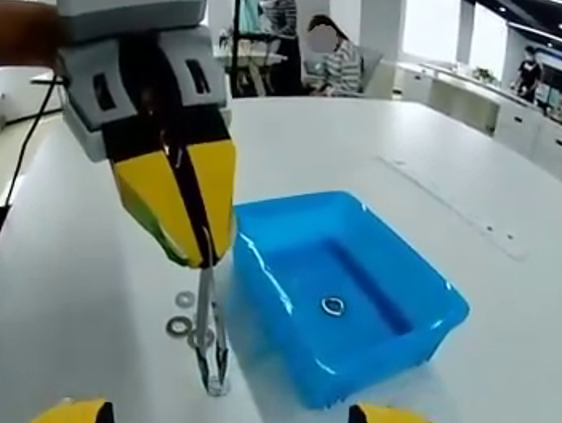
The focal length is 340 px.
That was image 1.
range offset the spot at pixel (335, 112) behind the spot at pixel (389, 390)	24.5 in
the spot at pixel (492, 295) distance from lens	11.3 in
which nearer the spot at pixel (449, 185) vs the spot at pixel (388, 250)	the spot at pixel (388, 250)
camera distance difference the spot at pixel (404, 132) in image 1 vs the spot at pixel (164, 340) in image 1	20.9 in
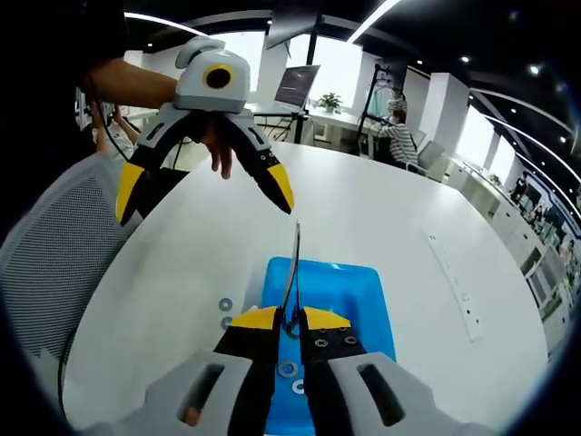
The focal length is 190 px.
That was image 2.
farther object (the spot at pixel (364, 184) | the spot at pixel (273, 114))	the spot at pixel (273, 114)
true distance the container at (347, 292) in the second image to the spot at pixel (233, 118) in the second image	9.5 in
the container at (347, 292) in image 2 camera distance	8.6 in
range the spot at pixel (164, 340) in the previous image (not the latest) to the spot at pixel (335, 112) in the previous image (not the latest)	28.6 in
